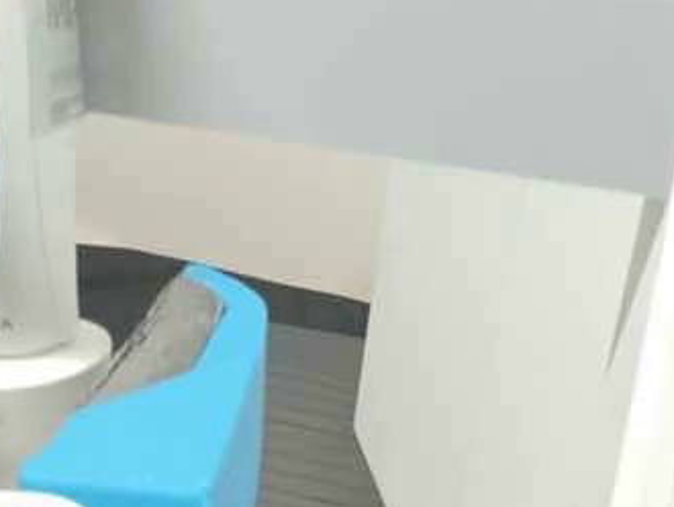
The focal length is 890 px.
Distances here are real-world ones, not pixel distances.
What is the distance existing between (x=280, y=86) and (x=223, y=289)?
0.075 meters

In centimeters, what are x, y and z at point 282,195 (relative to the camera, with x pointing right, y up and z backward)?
(-6.3, 6.8, -102.1)

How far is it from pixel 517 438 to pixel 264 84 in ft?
0.684

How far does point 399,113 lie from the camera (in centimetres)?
18.4

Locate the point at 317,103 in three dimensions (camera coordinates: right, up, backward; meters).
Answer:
(-0.004, 0.032, -0.186)

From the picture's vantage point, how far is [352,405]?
0.649 metres

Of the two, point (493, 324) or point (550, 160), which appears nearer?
point (550, 160)

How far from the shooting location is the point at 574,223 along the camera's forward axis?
0.302 meters

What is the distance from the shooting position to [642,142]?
0.578ft

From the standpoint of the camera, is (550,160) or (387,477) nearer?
(550,160)

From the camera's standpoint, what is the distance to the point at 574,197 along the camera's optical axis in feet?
0.989

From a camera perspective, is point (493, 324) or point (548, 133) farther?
point (493, 324)

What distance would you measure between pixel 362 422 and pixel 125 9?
395 millimetres

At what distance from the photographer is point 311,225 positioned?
1.018 meters

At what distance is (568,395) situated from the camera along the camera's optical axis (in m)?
0.308

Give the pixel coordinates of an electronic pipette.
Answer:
(37, 129)

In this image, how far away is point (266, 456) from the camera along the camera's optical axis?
0.597 m

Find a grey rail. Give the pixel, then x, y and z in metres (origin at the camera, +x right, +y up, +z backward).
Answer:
[409,25], at (0.015, 0.046, -0.178)

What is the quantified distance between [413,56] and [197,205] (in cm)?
90.5
